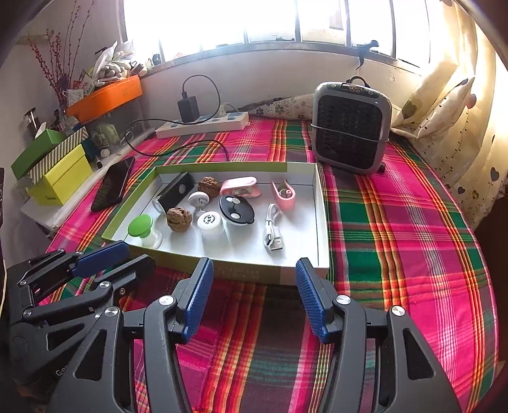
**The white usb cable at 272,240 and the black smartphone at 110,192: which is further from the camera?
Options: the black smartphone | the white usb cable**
the black smartphone

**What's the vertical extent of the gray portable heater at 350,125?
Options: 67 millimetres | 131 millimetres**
131 millimetres

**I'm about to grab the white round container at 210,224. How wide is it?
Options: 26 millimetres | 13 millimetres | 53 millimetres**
26 millimetres

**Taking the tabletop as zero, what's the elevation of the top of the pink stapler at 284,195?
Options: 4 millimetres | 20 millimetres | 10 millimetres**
20 millimetres

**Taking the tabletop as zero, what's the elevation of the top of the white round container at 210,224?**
21 millimetres

